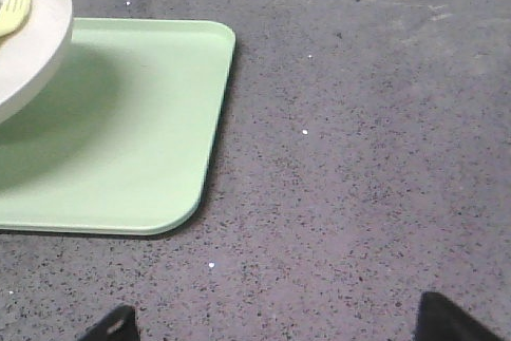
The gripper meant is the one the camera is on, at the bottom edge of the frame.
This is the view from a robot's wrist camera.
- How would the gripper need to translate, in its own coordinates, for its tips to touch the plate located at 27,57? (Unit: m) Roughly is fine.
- left: 0.19 metres, up: 0.03 metres, forward: 0.30 metres
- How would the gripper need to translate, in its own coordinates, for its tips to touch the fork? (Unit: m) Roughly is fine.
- left: 0.21 metres, up: 0.06 metres, forward: 0.34 metres
